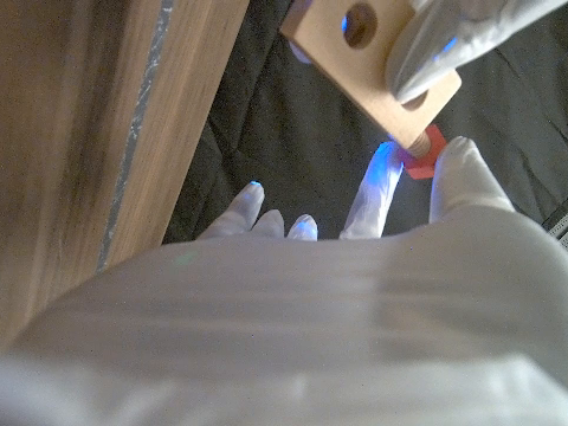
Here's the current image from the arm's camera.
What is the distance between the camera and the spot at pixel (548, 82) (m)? About 0.443 meters.
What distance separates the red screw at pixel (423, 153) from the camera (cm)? Depth: 11.7 centimeters.
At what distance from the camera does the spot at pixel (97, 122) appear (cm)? Somewhere near 17.6 centimeters.
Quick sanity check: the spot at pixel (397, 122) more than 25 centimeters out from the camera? No
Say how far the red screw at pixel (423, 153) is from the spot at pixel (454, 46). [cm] About 5.2 centimeters, straight-line.
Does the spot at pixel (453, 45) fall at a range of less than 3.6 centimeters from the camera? No
